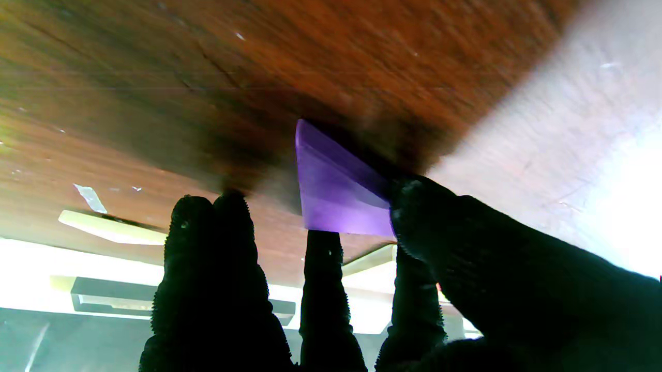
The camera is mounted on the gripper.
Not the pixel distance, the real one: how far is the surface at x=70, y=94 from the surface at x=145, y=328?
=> 0.513 m
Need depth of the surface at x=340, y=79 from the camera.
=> 0.063 m
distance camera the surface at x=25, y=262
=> 0.408 m
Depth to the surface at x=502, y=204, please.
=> 0.111 m
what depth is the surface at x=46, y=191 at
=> 0.168 m
